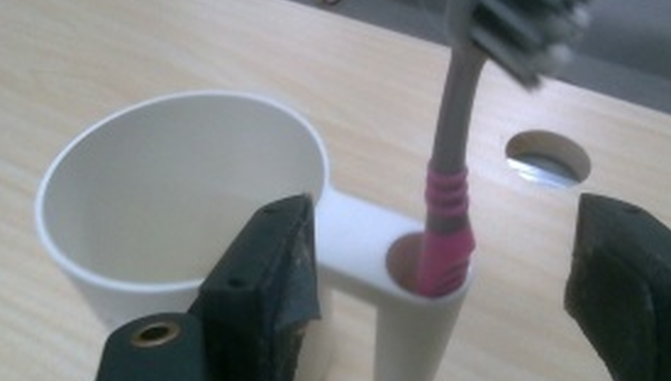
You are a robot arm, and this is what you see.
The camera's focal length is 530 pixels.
Camera-to-toothbrush at (x=455, y=199) range? (in centimeters) Reply in plain English.
Answer:
Maybe 10.0 centimeters.
Compare the depth of the mug at (x=174, y=199) and the surface at (x=638, y=333). Which is farther? Reply in plain English.
Answer:
The mug at (x=174, y=199) is further.
If I'm looking through this camera, how far away is the surface at (x=32, y=350)? (in centimeters) Reply in plain English.
Answer:
The depth is 21.9 centimeters.
From where this photo was taken, how far away is the surface at (x=76, y=294)? (in centimeters) Reply in plain English.
Answer:
Estimated at 23.7 centimeters.
Out of the surface at (x=281, y=111) and the surface at (x=367, y=123), which is closer in? Reply in plain English.
Answer:
The surface at (x=281, y=111) is nearer the lens.
What depth does the camera see the surface at (x=603, y=213) at? (in centimeters) Reply in plain English.
Answer:
Close to 8.1 centimeters.
